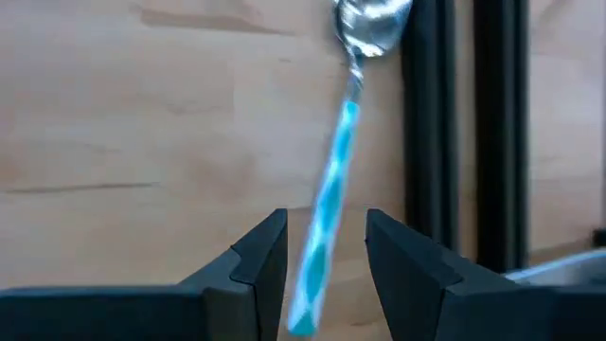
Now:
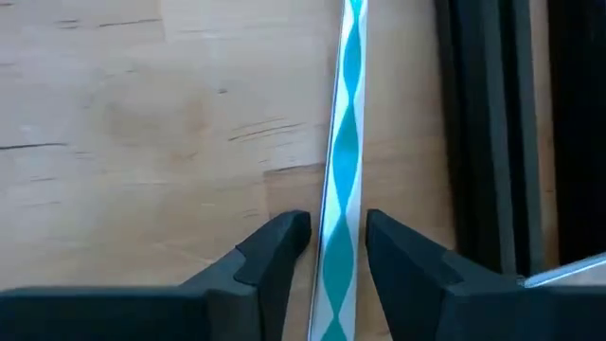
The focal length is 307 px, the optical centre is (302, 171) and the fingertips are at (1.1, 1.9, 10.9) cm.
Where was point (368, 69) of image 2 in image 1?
[356, 148]
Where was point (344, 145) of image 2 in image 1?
[330, 192]
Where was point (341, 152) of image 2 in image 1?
[328, 195]
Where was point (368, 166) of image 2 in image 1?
[348, 210]
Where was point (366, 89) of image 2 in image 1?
[354, 162]
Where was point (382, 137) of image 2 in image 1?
[361, 193]
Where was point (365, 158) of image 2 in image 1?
[347, 204]
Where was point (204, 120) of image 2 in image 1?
[251, 173]
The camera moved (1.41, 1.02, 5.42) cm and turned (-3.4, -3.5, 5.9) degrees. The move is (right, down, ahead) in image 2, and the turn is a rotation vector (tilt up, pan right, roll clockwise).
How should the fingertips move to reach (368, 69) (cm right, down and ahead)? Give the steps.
Match in image 1: (356, 148)
Lens distortion: small
Without the rotation = (356, 148) rotated by (3.4, 3.5, -5.9) degrees = (372, 123)
Disparity in y = 123 − 69 = 54 px
Pixels from centre = 123 − 171 = -48 px
Depth = (focal length × move down − pixels from centre × move ahead) / disparity = (307 × 1.02 − (-48) × 5.42) / 54 = (313.14 − (-260.16)) / 54 = 573.3 / 54 = 10.6 cm
Right of the camera = (x − centre x) × depth / focal length = (368 − 302) × 10.6 / 307 = 2.3 cm
Down from the camera = (y − centre y) × depth / focal length = (69 − 171) × 10.6 / 307 = -3.5 cm
Offset = (right, down, depth) − fingertips = (2.3, -3.5, 10.6) − (1.1, 1.9, 10.9) = (1.2, -5.4, -0.3) cm
If I closed now, would that point be between the fingertips? no
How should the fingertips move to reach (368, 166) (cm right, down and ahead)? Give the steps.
Match in image 1: (348, 210)
Lens distortion: small
Without the rotation = (348, 210) rotated by (3.4, 3.5, -5.9) degrees = (370, 186)
Disparity in y = 186 − 166 = 20 px
Pixels from centre = 186 − 171 = 15 px
Depth = (focal length × move down − pixels from centre × move ahead) / disparity = (307 × 1.02 − 15 × 5.42) / 20 = (313.14 − 81.3) / 20 = 231.84 / 20 = 11.6 cm
Right of the camera = (x − centre x) × depth / focal length = (368 − 302) × 11.6 / 307 = 2.5 cm
Down from the camera = (y − centre y) × depth / focal length = (166 − 171) × 11.6 / 307 = -0.2 cm
Offset = (right, down, depth) − fingertips = (2.5, -0.2, 11.6) − (1.1, 1.9, 10.9) = (1.4, -2.1, 0.7) cm
If I closed now, would that point be between the fingertips? maybe
